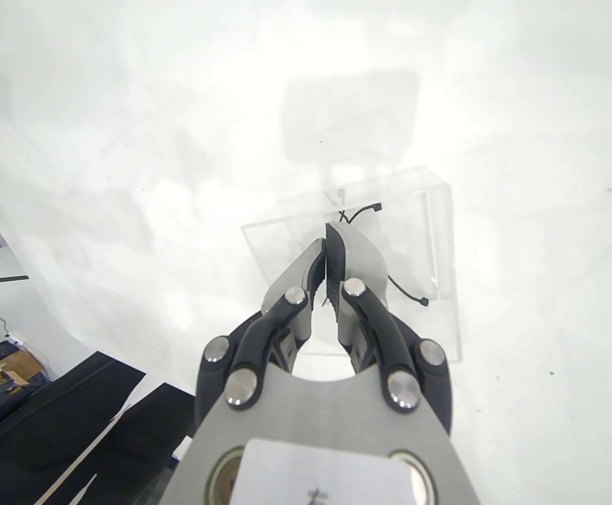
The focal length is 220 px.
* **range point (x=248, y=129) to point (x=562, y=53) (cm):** 14.4
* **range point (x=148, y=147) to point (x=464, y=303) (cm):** 23.9
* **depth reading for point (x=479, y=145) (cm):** 10.0
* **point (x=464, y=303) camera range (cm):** 13.7
